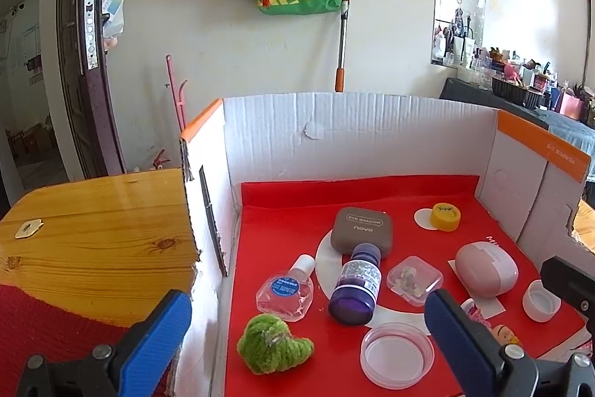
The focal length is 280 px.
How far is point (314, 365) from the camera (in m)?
0.144
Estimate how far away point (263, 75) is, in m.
1.110
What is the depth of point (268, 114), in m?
0.228
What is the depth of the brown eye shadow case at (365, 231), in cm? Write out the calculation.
Physical span ~ 5.0 cm
Endpoints: (332, 230), (392, 232)
Span in the image = sqrt((392 - 332)**2 + (232 - 230)**2) = 60 px
Distance = focal length * physical span / span in the image = 280 * 5.0 / 60 = 23.3 cm
